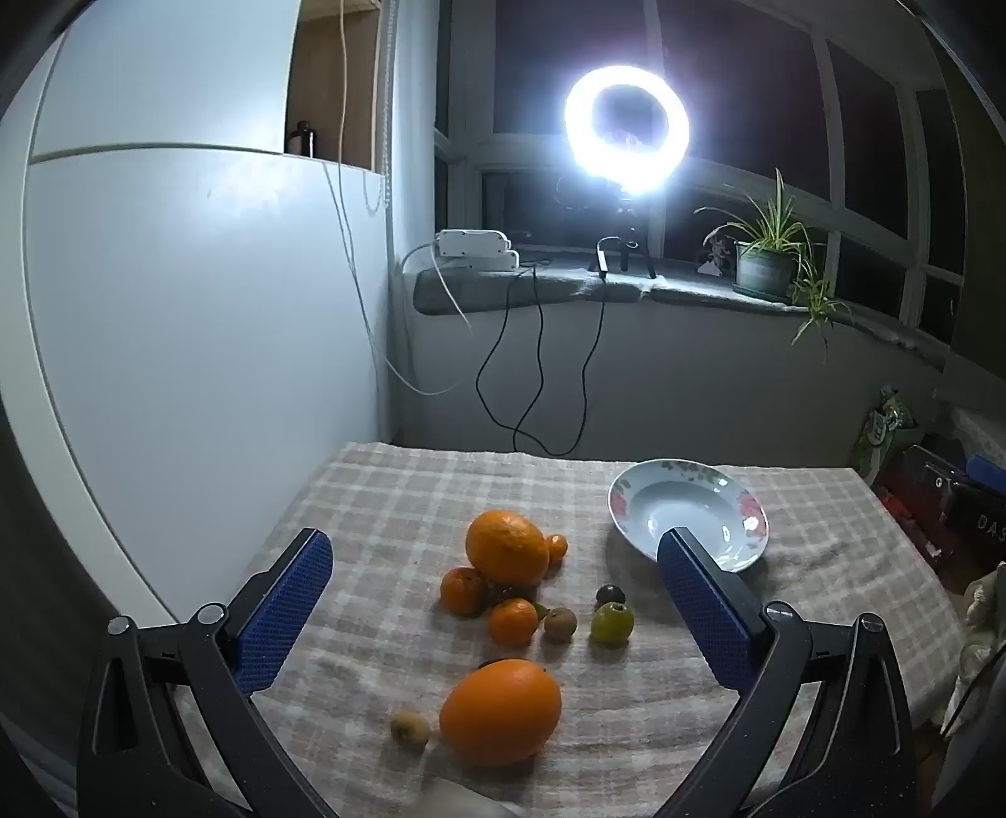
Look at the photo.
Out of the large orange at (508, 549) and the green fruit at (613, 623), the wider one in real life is the large orange.
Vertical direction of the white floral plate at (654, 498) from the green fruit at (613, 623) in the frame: up
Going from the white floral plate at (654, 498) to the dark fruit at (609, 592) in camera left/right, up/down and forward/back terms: 0.082 meters left, 0.054 meters down and 0.111 meters back.
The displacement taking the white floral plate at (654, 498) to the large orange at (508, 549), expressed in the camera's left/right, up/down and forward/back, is 0.167 meters left, 0.011 meters down and 0.114 meters back.
